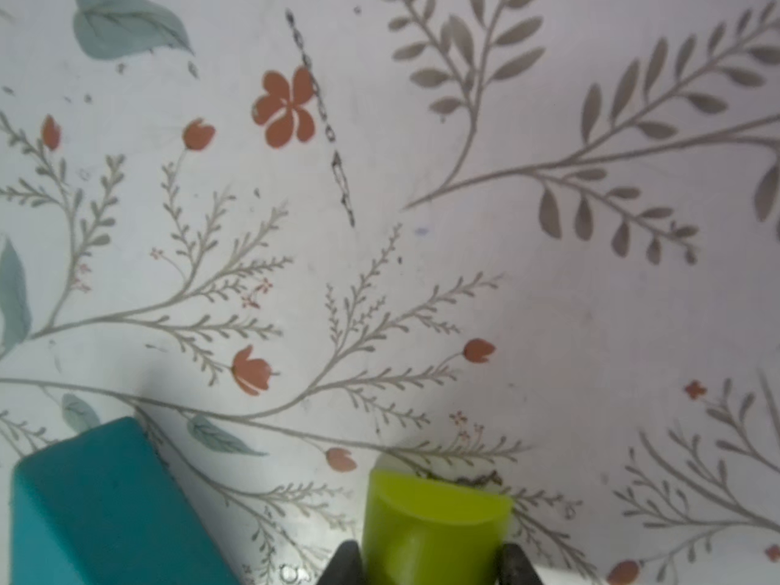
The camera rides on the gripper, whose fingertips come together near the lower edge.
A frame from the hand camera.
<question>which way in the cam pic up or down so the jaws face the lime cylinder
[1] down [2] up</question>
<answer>2</answer>
